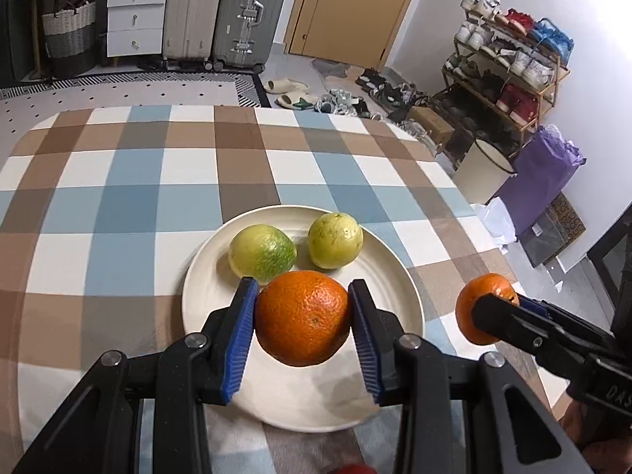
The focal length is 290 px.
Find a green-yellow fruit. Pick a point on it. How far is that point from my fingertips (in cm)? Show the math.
Where the fingertips would meet: at (302, 286), depth ~ 13.1 cm
Green-yellow fruit: at (262, 252), depth ~ 24.1 cm
Forward = object depth - fingertip depth = 24.1 - 13.1 = 11.0 cm
Right of the fingertips ~ -3.4 cm
Down from the fingertips ~ 0.1 cm
Total distance = sqrt(forward**2 + right**2 + down**2) = sqrt(11.0**2 + (-3.4)**2 + 0.1**2) = 11.5 cm
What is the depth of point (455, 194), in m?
0.51
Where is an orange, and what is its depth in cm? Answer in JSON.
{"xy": [301, 316], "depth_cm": 10.3}
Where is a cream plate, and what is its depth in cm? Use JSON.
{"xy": [325, 397], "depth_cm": 20.1}
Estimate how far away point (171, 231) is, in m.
0.29
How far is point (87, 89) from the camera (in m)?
1.32
